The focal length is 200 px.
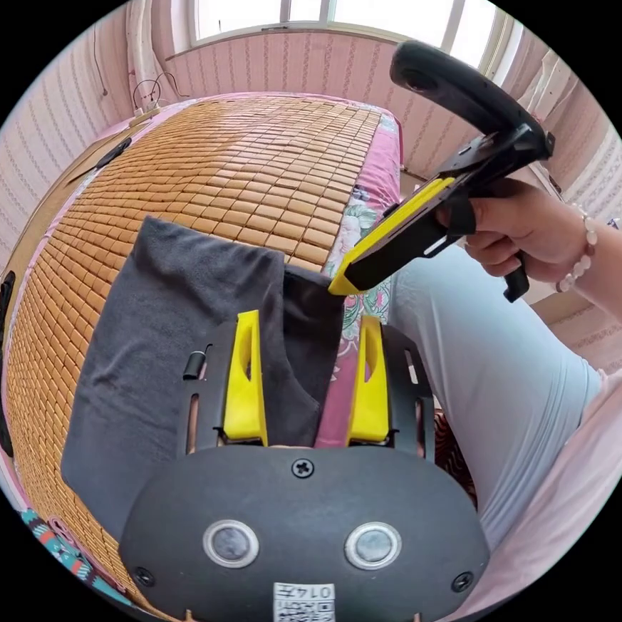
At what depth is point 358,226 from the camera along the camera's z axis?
11.44 inches

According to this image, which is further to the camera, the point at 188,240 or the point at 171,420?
the point at 188,240

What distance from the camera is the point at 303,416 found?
0.20m

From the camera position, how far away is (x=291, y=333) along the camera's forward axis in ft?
0.74

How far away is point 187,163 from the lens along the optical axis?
348 millimetres

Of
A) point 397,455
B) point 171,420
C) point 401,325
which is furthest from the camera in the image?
point 401,325

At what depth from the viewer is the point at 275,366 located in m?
0.20

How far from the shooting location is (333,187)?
1.043 ft

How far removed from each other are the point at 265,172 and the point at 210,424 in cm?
40.8

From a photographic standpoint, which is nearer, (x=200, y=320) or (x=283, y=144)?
(x=200, y=320)

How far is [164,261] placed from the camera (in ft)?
0.79

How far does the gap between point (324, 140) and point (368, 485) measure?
1.911 ft

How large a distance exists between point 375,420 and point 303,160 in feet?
1.48

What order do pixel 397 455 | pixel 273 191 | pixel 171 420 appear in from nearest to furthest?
pixel 397 455
pixel 171 420
pixel 273 191

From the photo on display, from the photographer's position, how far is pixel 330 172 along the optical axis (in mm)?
335

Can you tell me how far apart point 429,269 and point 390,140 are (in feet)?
1.71

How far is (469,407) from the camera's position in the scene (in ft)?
0.54

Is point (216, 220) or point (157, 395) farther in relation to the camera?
point (216, 220)

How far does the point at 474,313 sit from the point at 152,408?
0.39 m

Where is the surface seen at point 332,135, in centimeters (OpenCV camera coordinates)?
(5.5, -45.3, 40.1)

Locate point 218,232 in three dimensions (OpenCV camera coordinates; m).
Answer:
(-0.139, -0.118, 0.270)

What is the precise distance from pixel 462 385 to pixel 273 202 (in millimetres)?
362

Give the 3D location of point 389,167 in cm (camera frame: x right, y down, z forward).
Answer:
(19.0, -34.9, 39.2)
